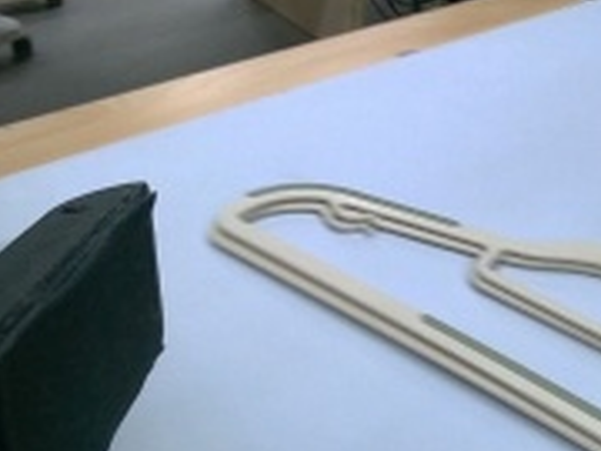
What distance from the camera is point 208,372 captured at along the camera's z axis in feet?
1.09

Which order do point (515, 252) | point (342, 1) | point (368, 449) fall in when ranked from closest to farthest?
1. point (368, 449)
2. point (515, 252)
3. point (342, 1)

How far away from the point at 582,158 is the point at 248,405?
27.6 centimetres

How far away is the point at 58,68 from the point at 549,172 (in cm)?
163.1

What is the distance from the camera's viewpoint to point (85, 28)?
203.1 centimetres

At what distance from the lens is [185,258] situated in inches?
15.42

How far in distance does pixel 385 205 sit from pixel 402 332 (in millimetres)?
96

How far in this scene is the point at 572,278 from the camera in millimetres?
370

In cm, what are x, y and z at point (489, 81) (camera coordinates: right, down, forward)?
(14.5, -11.0, 53.9)

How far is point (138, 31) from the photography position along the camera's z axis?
2.02m

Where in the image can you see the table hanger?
(459,335)

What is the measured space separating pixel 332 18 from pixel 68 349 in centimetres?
190.1

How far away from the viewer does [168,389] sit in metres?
0.33

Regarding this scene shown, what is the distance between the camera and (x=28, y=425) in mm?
71

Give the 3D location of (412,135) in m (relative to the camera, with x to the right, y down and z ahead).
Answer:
(0.076, -0.061, 0.482)

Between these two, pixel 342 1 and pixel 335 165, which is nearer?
pixel 335 165

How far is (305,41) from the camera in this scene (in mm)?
1954

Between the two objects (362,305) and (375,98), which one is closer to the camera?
(362,305)
